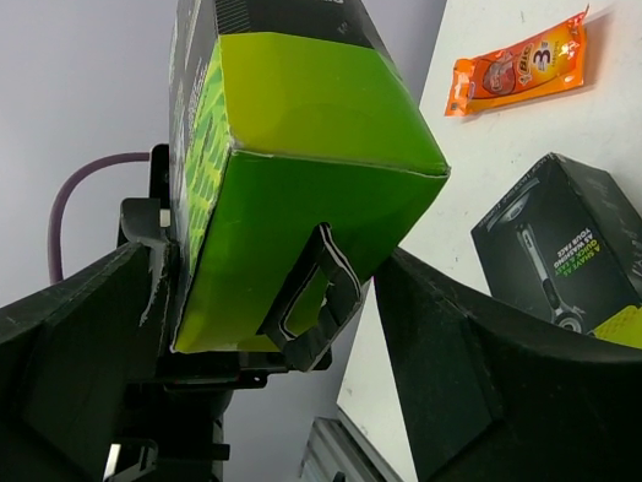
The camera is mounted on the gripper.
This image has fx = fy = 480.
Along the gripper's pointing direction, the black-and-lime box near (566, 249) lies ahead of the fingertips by 9 centimeters.
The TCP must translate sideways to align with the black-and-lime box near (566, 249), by 20 centimeters to the right.
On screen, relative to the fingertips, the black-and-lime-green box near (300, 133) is higher.
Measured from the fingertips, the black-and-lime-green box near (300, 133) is 6 centimeters away.
